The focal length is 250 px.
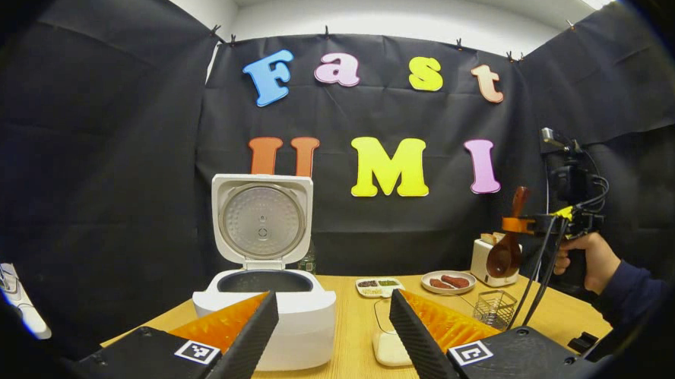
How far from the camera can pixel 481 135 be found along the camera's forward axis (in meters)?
1.06

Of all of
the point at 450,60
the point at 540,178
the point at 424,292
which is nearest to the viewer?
the point at 424,292

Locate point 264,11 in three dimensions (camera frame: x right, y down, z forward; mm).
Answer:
(-704, -1896, 1597)

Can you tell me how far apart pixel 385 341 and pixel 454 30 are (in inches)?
79.08

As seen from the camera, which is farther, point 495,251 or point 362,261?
point 362,261

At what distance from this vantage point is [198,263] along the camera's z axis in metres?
0.97

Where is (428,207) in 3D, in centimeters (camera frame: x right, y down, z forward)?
(41.0, 9.4, 103.8)

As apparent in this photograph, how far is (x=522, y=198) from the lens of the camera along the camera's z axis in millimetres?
382

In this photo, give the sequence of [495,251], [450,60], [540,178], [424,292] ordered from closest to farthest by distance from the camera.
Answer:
[495,251] < [424,292] < [540,178] < [450,60]

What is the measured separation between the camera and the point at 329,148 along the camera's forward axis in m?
1.10

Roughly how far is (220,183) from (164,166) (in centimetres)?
58.5

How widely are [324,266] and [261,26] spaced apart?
2135mm

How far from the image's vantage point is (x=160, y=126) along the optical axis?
79.1cm

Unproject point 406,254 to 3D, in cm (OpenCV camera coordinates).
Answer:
(30.5, 32.8, 101.5)

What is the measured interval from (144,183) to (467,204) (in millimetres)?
1404

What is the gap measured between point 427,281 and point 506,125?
100.4cm

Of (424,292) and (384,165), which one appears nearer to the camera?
(424,292)

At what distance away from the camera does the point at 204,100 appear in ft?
3.42

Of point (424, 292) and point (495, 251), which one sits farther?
point (424, 292)

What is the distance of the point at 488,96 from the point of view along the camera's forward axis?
3.526 feet

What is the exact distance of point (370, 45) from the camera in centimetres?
112.7

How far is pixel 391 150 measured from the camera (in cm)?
109.3

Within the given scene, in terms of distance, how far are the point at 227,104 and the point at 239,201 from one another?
2.725 feet
